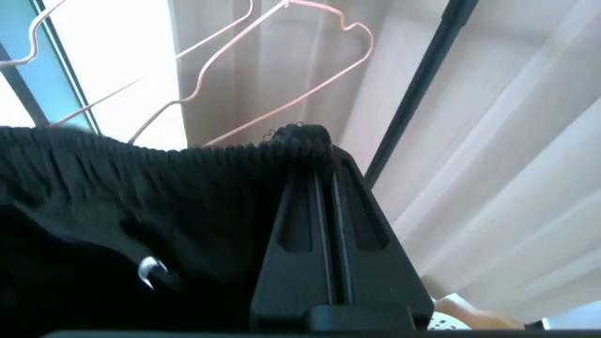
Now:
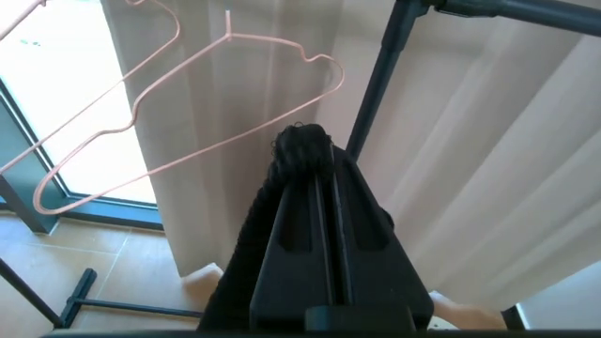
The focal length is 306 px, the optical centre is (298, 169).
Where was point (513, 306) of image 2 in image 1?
[538, 321]
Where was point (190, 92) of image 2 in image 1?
[234, 61]
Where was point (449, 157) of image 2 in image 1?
[492, 153]
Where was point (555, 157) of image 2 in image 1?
out of view
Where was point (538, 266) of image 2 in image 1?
[573, 282]
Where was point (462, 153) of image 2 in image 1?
[507, 151]
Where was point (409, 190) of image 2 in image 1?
[444, 184]
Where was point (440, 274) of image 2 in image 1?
[464, 276]
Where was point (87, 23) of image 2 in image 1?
out of view
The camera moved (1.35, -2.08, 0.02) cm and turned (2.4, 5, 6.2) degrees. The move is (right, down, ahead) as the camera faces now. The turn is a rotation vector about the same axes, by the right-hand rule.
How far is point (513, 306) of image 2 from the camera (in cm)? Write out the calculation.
Same point in image 1: (538, 321)
Lens distortion: small
With the camera's turn undone = (538, 321) rotated by (-2.4, -5, -6.2) degrees = (516, 302)
Disparity in y = 302 - 306 = -4 px, too small to triangulate
Depth: about 128.2 cm
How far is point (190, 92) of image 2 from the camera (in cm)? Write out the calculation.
Same point in image 1: (234, 61)
Lens distortion: small
With the camera's turn undone = (234, 61) rotated by (-2.4, -5, -6.2) degrees = (196, 82)
Disparity in y = 82 - 92 = -10 px
Pixels from centre = 82 - 169 = -87 px
Depth = (focal length * move down - pixels from centre * move ahead) / disparity = (306 * (-2.08) - (-87) * 0.02) / (-10) = (-636.48 - (-1.74)) / (-10) = -634.74 / (-10) = 63.5 cm
